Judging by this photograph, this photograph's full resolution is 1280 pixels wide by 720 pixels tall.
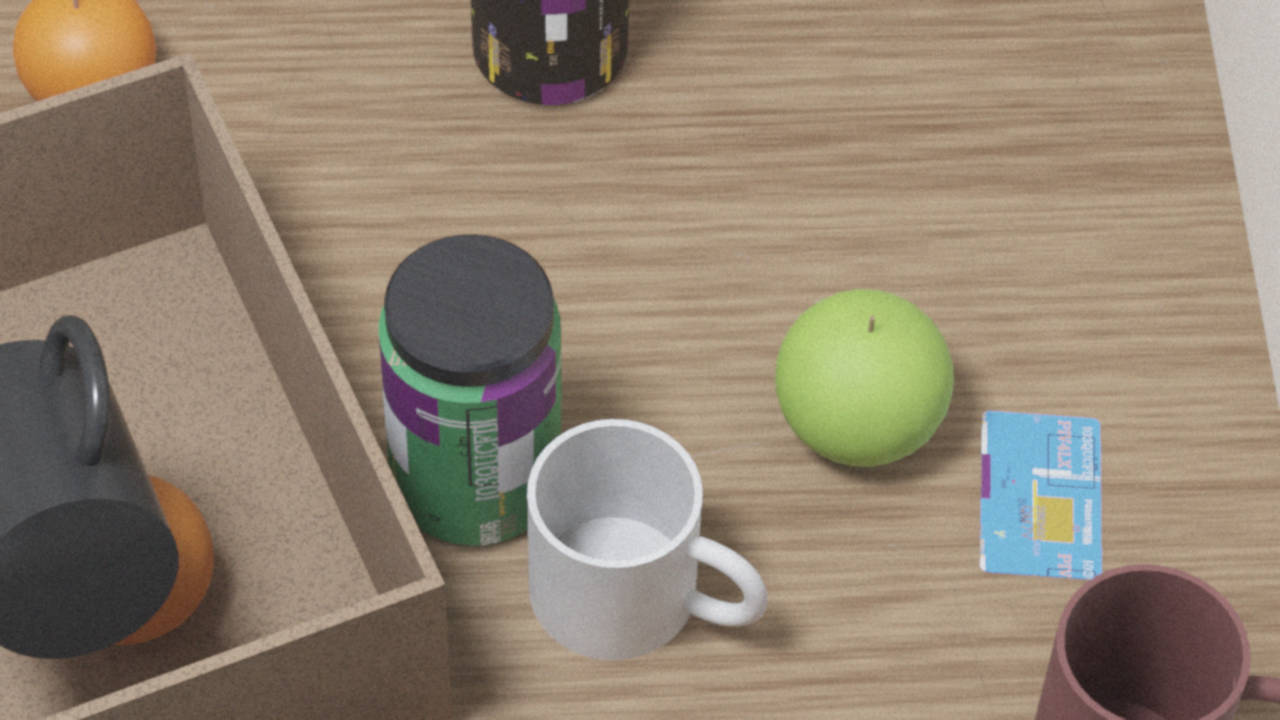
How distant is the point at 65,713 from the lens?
128.3 centimetres

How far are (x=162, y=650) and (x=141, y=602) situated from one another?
0.11 meters

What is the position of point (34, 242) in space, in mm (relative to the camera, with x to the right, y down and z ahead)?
(-279, -54, 1522)

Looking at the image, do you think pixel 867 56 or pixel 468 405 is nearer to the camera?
pixel 468 405

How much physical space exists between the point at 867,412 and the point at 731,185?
18.7cm

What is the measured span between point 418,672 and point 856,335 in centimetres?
24.8

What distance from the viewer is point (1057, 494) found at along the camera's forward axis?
1491mm

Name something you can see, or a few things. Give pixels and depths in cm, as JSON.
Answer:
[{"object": "card", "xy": [1040, 495], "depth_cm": 149.1}]

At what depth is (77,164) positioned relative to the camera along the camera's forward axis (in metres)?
1.49

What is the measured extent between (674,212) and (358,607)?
340 mm

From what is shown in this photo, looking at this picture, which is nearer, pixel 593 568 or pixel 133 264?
pixel 593 568

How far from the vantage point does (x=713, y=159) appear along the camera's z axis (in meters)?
1.60

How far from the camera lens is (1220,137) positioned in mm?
1611

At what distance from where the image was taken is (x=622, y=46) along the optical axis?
5.272 ft

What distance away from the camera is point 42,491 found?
50.46 inches

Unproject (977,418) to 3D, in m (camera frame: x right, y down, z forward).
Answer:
(0.155, 0.027, 1.515)

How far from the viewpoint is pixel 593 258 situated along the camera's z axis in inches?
61.48

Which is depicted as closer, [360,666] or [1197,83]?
[360,666]
